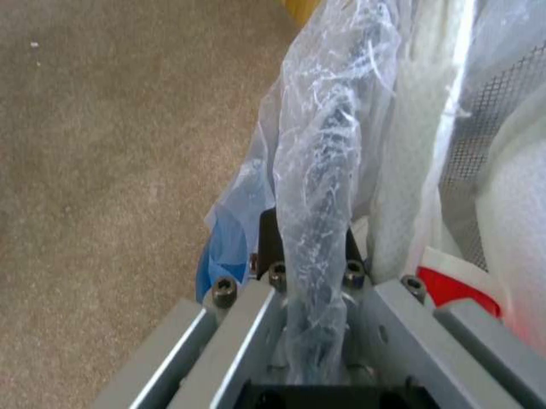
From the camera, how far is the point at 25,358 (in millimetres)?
340

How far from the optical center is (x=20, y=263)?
1.224ft

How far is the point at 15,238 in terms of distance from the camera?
1.257ft

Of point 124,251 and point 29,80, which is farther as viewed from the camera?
point 29,80

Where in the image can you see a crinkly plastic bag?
(323, 142)

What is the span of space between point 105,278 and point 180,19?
400 mm

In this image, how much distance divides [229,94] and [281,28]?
0.582ft

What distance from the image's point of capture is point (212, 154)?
1.536 ft

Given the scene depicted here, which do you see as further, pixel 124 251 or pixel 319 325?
pixel 124 251

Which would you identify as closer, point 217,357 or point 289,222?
point 217,357

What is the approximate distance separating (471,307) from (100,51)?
0.609 meters

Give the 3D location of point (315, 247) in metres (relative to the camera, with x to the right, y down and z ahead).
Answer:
(0.016, 0.011, 0.099)

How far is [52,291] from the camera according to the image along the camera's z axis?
0.367m

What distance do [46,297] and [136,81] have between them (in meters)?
0.294

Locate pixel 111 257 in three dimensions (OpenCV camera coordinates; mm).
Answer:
(-227, 55, 391)

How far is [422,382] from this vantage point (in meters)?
0.070

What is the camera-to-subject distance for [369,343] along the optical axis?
9.4cm

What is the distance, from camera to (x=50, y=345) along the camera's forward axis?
34.7 cm
